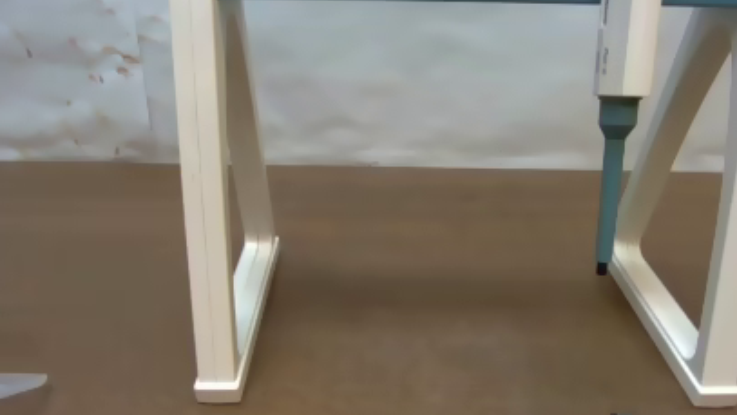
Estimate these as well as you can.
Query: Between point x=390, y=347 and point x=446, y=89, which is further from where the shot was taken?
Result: Point x=446, y=89
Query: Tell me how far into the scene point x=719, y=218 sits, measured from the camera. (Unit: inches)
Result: About 12.0 in
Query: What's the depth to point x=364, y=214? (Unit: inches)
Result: About 21.3 in
